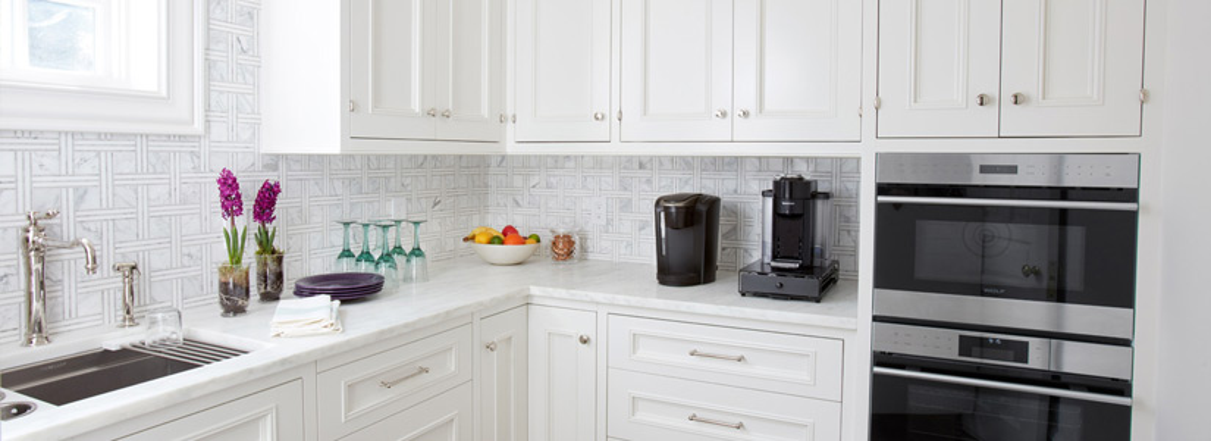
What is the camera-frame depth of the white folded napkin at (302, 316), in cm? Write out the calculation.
Edges: (270, 320), (339, 312)
Real size across the view ≈ 17.3 cm
Size in the image = √((339 − 270)² + (320 − 312)²) = 69 px
Focal length ≈ 790 px
Distance = focal length × real size ÷ size in the image = 790 × 17.3 ÷ 69 = 198.1 cm
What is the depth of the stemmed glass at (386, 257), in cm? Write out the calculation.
Edges: (387, 221), (387, 282)
Real size across the view ≈ 19.8 cm
Size in the image = 282 − 221 = 61 px
Distance = focal length × real size ÷ size in the image = 790 × 19.8 ÷ 61 = 256.4 cm
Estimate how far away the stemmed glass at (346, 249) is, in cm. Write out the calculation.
Edges: (347, 220), (344, 271)
Real size across the view ≈ 16.6 cm
Size in the image = √((347 − 344)² + (271 − 220)²) = 51 px
Distance = focal length × real size ÷ size in the image = 790 × 16.6 ÷ 51 = 257.1 cm
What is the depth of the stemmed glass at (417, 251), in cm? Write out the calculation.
Edges: (415, 220), (418, 282)
Real size across the view ≈ 21.5 cm
Size in the image = √((418 − 415)² + (282 − 220)²) = 62 px
Distance = focal length × real size ÷ size in the image = 790 × 21.5 ÷ 62 = 274.0 cm
